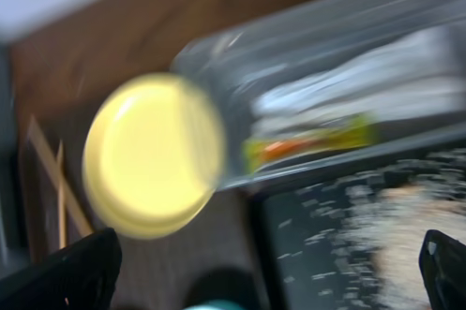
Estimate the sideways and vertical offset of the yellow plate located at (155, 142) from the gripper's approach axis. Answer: 142 mm left, 85 mm down
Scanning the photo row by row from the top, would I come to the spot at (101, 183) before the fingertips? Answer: yes
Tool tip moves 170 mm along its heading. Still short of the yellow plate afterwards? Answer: yes
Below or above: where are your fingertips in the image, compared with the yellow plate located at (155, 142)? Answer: below
